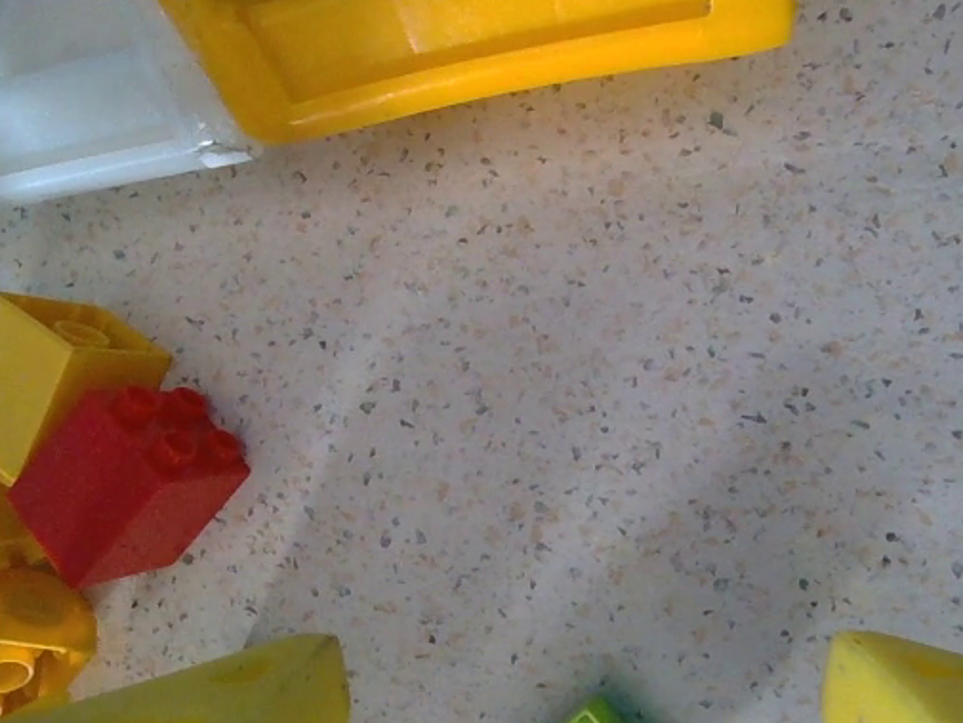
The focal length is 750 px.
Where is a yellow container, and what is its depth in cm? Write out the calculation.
Position in the image: (313, 48)
Edge pixels: (185, 36), (788, 36)
Size in the image = 788 - 185 = 603 px
True size ≈ 11.8 cm
Distance from the camera = focal length · true size / size in the image = 750 · 11.8 / 603 = 14.7 cm
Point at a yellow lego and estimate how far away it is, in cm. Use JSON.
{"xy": [39, 353], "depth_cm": 18.3}
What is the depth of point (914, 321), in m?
0.158
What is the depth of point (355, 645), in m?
0.193
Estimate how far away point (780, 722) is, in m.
0.164
